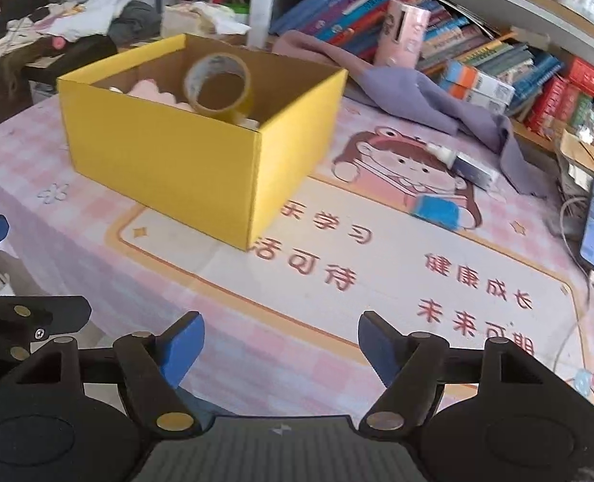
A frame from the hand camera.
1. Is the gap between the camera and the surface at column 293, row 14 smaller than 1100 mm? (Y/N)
Y
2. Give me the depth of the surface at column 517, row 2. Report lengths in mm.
517 mm or so.
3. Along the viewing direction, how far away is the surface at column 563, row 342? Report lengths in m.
Roughly 0.294 m.
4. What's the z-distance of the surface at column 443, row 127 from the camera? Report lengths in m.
0.587 m from the camera.
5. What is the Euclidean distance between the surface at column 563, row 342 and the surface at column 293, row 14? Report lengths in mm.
806 mm or so.
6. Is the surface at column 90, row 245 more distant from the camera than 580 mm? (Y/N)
N
